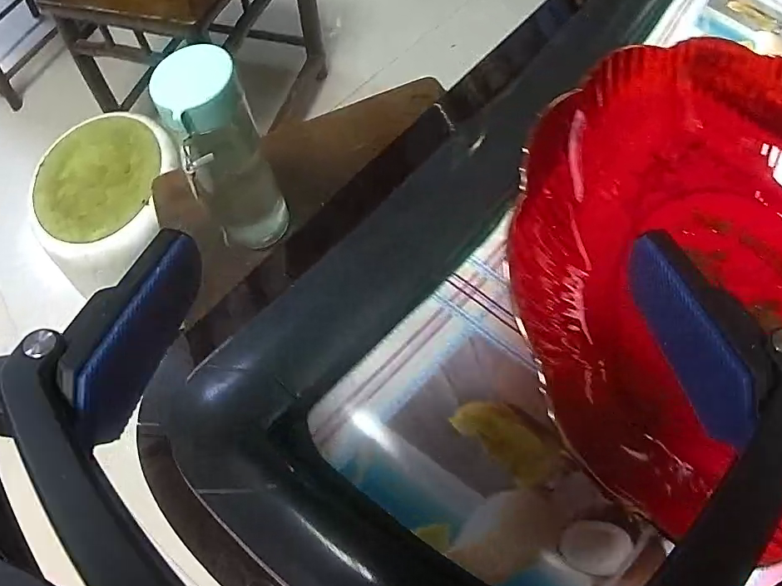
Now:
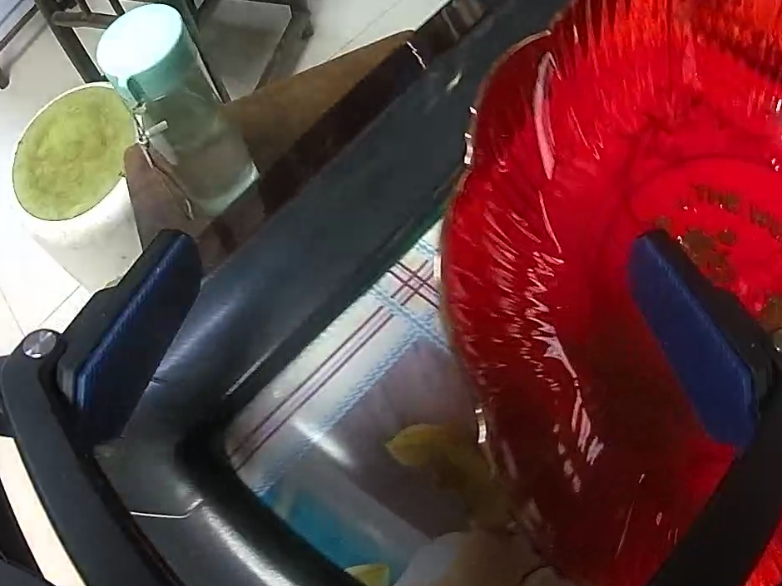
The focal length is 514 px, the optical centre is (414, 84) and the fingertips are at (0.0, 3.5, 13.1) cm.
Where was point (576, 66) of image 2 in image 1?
[600, 117]
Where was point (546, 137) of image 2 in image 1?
[578, 172]
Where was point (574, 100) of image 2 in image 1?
[598, 144]
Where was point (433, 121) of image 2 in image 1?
[456, 179]
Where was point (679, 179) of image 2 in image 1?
[680, 209]
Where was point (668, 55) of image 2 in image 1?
[673, 107]
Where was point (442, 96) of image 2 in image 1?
[464, 157]
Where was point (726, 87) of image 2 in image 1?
[721, 133]
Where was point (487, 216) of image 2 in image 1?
[535, 232]
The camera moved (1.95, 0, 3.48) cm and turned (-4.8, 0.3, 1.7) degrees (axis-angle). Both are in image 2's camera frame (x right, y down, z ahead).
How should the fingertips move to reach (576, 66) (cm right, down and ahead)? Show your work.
In image 1: (600, 117)
Lens distortion: too large to triangulate
Estimated depth ≈ 15.8 cm
Right of the camera ≈ 5.2 cm
Down from the camera ≈ -0.6 cm
From the fingertips = (right, down, depth) - fingertips = (5.2, -0.6, 15.8) - (0.0, 3.5, 13.1) = (5.2, -4.1, 2.7) cm
Between the fingers? no
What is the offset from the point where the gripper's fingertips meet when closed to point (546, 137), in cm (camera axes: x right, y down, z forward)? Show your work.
In image 1: (578, 172)
Lens distortion: too large to triangulate
Estimated depth ≈ 15.4 cm
Right of the camera = (x - centre x) * depth / focal length = (546 - 414) * 15.4 / 514 = 4.0 cm
Down from the camera = (y - centre y) * depth / focal length = (137 - 84) * 15.4 / 514 = 1.6 cm
From the fingertips = (right, down, depth) - fingertips = (4.0, 1.6, 15.4) - (0.0, 3.5, 13.1) = (4.0, -1.9, 2.3) cm
Between the fingers? no
